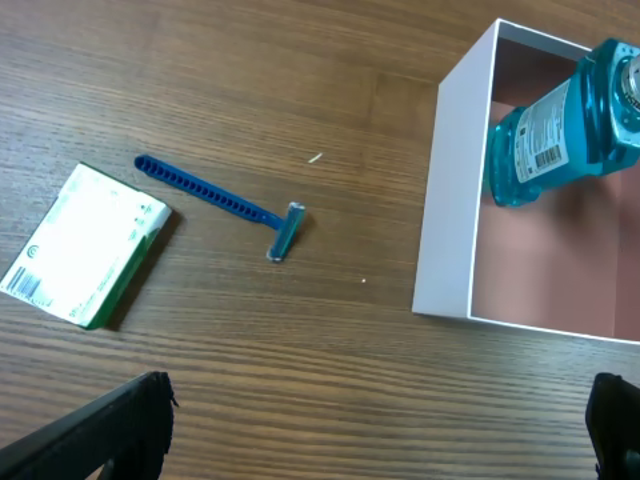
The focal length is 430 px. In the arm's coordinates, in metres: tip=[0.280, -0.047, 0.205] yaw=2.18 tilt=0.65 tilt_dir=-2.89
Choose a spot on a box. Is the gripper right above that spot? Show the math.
Box: at (71, 271)
Spot straight below the gripper: (298, 332)
Gap right in the image ~ -0.135 m
Gap up in the image ~ 0.037 m
Image right, in the arm's axes = (cos(yaw), sin(yaw)) = (cos(2.18), sin(2.18)) = (-0.572, 0.820)
Image up, in the arm's axes = (-sin(yaw), cos(yaw)) = (-0.820, -0.572)
Move = gap right * image right + gap up * image up = -0.135 * (-0.572, 0.820) + 0.037 * (-0.820, -0.572) = (0.047, -0.132) m
New position = tip + move = (0.280, -0.047) + (0.047, -0.132) = (0.327, -0.179) m
Length of the move = sqrt(0.047**2 + (-0.132)**2) = 0.140 m
Lined up (within 0.02 m)? 0.140 >= 0.02, so no
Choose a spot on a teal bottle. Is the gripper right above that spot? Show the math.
Teal bottle: at (566, 139)
Spot straight below the gripper: (298, 332)
Gap right in the image ~ 0.149 m
Gap up in the image ~ 0.119 m
Image right, in the arm's axes = (cos(yaw), sin(yaw)) = (cos(2.18), sin(2.18)) = (-0.572, 0.820)
Image up, in the arm's axes = (-sin(yaw), cos(yaw)) = (-0.820, -0.572)
Move = gap right * image right + gap up * image up = 0.149 * (-0.572, 0.820) + 0.119 * (-0.820, -0.572) = (-0.183, 0.054) m
New position = tip + move = (0.280, -0.047) + (-0.183, 0.054) = (0.097, 0.007) m
Length of the move = sqrt((-0.183)**2 + 0.054**2) = 0.191 m
Lined up (within 0.02 m)? 0.191 >= 0.02, so no
